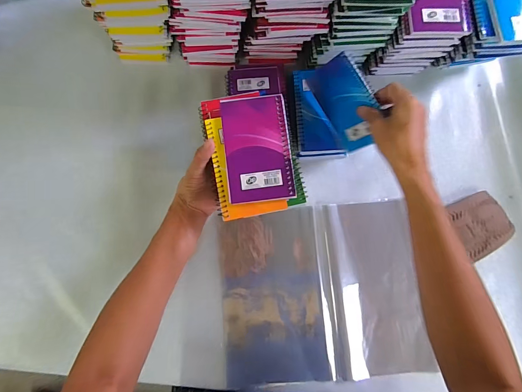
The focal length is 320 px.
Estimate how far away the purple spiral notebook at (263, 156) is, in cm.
39.5
